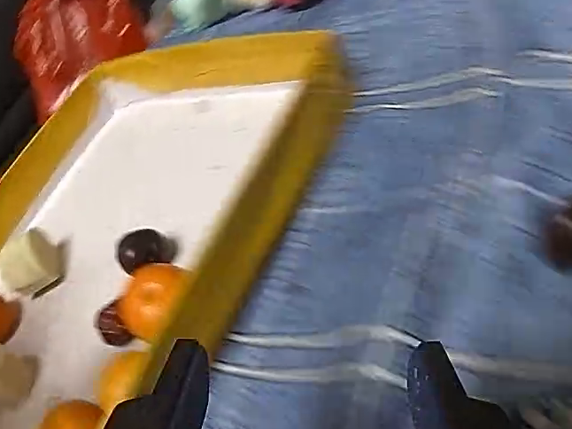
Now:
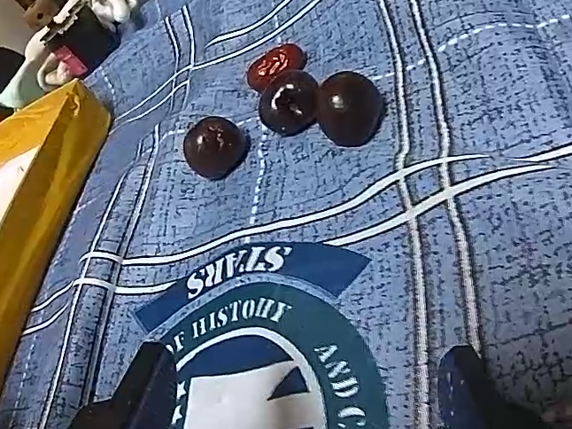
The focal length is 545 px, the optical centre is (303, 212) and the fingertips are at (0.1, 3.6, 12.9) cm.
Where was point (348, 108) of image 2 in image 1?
out of view
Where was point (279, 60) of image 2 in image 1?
out of view
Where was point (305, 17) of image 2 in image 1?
out of view
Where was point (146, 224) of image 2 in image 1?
[459, 303]
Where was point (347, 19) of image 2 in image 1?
out of view
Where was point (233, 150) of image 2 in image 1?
out of view
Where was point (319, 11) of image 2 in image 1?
out of view
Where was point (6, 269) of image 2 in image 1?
[216, 284]
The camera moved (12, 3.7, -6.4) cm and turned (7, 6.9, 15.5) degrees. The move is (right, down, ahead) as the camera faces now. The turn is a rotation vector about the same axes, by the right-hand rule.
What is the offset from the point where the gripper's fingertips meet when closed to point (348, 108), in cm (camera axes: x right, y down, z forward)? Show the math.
Match in image 1: out of view, so can't triangulate
Depth by eye ≈ 20.4 cm
Right of the camera = (x − centre x) × depth / focal length = (348 − 303) × 20.4 / 545 = 1.7 cm
Down from the camera = (y − centre y) × depth / focal length = (108 − 212) × 20.4 / 545 = -3.9 cm
Offset = (right, down, depth) − fingertips = (1.7, -3.9, 20.4) − (0.1, 3.6, 12.9) = (1.6, -7.5, 7.5) cm
Is that point where the fingertips would close? no
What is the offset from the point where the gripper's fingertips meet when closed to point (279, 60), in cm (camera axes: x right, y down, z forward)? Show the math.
Match in image 1: out of view, so can't triangulate
Depth by eye ≈ 26.7 cm
Right of the camera ≈ -1.2 cm
Down from the camera ≈ -7.6 cm
Offset = (right, down, depth) − fingertips = (-1.2, -7.6, 26.7) − (0.1, 3.6, 12.9) = (-1.3, -11.2, 13.8) cm
Is that point where the fingertips would close? no
